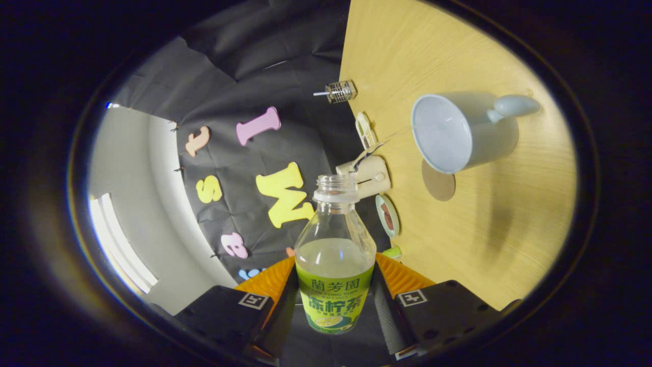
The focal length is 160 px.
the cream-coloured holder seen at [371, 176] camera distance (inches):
20.3
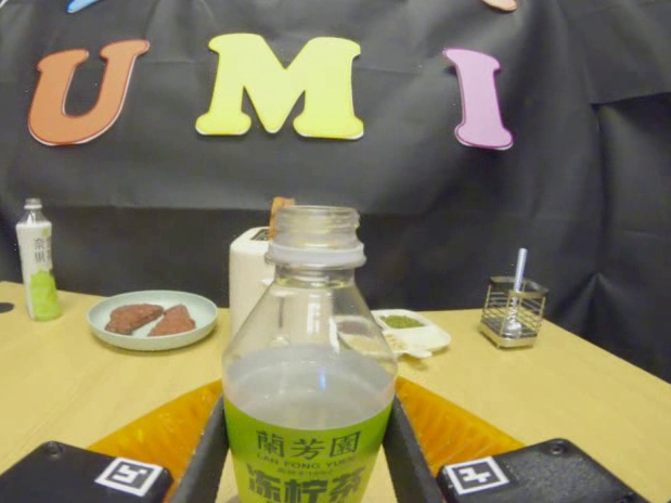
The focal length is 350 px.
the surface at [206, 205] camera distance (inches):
24.4
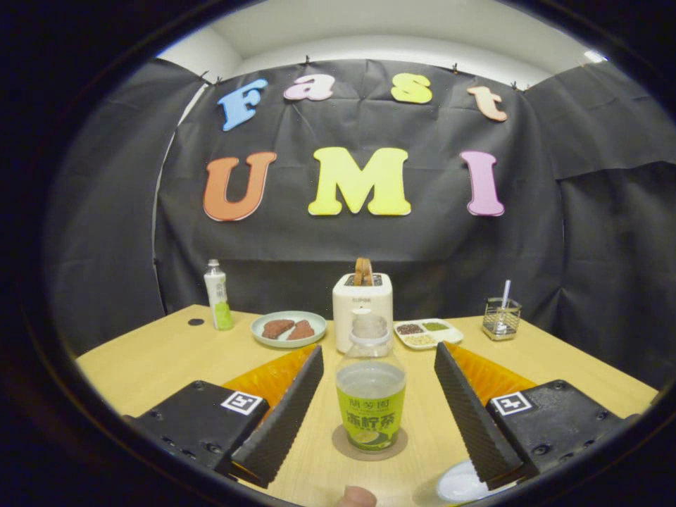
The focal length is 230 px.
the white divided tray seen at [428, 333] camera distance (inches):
19.6
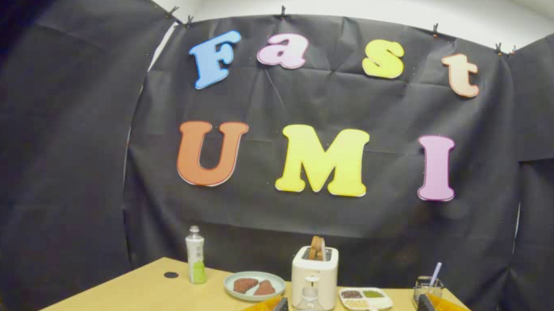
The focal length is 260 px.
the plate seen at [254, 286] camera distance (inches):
28.9
